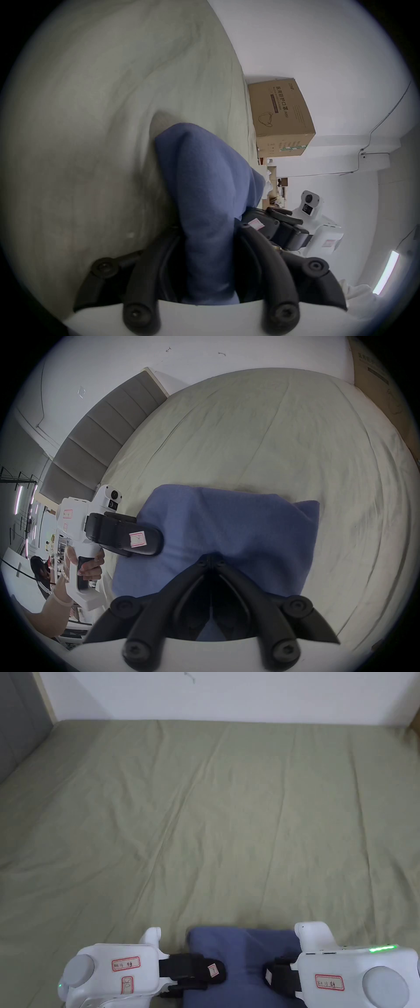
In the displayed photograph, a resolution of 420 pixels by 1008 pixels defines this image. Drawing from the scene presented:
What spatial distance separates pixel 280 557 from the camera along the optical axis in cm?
9.0

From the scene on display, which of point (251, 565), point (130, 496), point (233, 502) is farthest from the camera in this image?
point (130, 496)

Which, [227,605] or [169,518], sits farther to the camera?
[169,518]

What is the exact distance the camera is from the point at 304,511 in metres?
0.101

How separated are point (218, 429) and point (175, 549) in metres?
0.228

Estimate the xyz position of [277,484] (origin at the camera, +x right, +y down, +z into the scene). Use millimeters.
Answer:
(81, -24, 134)

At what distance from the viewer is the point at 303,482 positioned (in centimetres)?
12.0

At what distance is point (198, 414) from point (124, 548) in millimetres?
362

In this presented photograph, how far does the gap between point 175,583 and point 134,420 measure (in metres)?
0.959

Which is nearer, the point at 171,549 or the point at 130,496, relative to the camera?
the point at 171,549

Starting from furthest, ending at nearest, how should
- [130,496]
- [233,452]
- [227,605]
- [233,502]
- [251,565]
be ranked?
1. [130,496]
2. [233,452]
3. [233,502]
4. [251,565]
5. [227,605]

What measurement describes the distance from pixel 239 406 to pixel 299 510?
10.88 inches

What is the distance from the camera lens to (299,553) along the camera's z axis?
8.5 cm

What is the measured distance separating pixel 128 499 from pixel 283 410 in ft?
1.320

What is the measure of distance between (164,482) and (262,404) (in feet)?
0.923

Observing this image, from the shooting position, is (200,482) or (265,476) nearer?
(265,476)

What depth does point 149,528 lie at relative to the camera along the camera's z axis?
0.140 metres

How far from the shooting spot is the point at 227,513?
4.97 inches

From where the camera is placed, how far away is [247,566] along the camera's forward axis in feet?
0.326

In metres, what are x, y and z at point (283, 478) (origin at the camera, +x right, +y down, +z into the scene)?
(0.091, -0.032, 0.134)

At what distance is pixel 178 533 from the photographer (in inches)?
5.34

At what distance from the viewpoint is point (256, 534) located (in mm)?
108

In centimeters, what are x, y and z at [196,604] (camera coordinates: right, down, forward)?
(-0.8, 6.4, 6.2)
